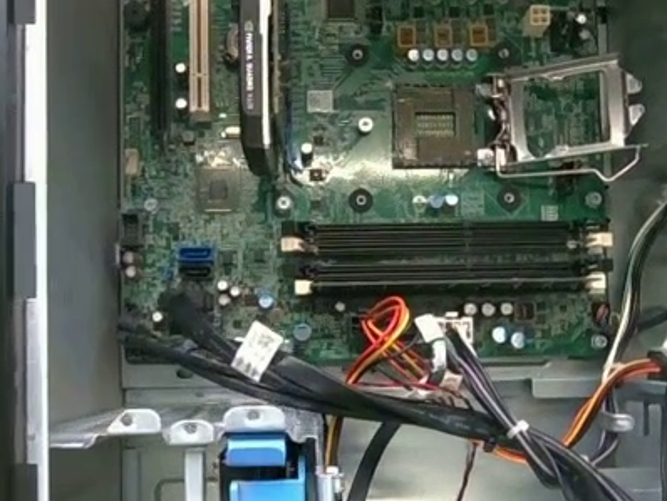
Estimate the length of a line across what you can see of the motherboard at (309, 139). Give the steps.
Real span ≈ 24.1 cm
Endpoints: (124, 139), (619, 139)
Span in the image = 619 − 124 = 495 px
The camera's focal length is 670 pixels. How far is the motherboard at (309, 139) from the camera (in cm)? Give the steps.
Distance from the camera = focal length × real span ÷ span in the image = 670 × 24.1 ÷ 495 = 32.6 cm
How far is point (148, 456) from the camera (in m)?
0.34
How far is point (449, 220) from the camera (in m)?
0.33
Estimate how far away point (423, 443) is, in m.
0.35
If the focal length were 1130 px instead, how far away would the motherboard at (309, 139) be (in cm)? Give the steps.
Distance from the camera = focal length × real span ÷ span in the image = 1130 × 24.1 ÷ 495 = 55.0 cm
